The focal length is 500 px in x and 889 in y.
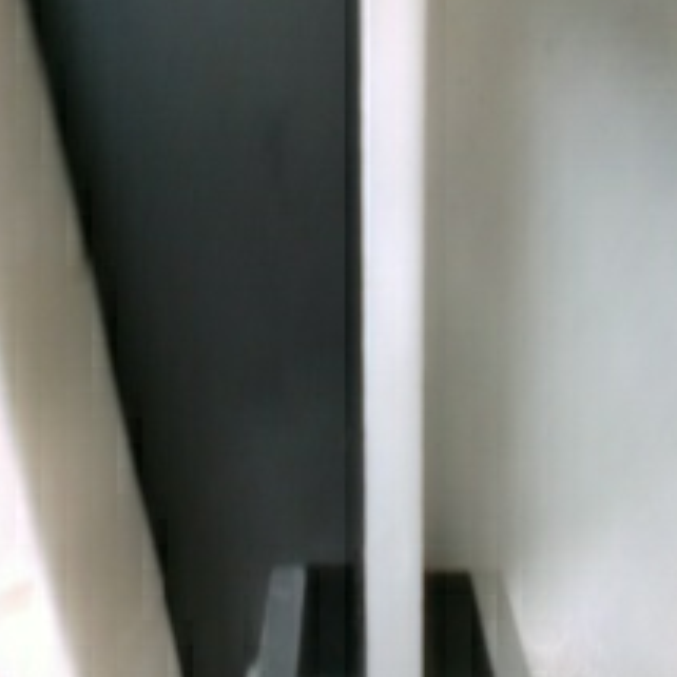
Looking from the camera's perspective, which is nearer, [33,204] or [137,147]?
[33,204]

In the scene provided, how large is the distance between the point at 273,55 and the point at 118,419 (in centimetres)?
6.5

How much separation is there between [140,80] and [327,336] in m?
0.054

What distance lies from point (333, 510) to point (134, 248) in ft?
0.196

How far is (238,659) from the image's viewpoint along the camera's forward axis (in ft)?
0.425

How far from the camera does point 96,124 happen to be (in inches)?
4.71

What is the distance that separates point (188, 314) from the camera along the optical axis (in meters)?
0.121

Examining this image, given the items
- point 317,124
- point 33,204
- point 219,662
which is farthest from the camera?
point 219,662

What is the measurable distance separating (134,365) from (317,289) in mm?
49

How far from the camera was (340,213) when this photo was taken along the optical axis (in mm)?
110

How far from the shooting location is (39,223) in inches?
3.41

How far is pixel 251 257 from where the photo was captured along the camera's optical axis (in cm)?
11.6

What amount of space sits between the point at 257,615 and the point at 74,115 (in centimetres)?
8.1

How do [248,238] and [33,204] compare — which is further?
[248,238]

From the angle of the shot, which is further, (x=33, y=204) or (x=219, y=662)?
(x=219, y=662)

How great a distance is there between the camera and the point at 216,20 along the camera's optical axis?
0.363 ft

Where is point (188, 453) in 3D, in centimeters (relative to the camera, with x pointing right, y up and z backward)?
(-3.7, -1.6, -12.6)

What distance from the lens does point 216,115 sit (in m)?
0.113

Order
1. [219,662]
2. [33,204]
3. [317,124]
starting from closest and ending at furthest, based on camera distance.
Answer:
[33,204] → [317,124] → [219,662]

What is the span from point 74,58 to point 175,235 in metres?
0.033

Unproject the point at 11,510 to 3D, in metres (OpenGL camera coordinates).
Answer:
(-0.050, -0.015, -0.077)

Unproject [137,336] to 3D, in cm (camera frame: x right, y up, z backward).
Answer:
(-4.9, 0.0, -12.4)

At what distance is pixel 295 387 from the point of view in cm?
11.8
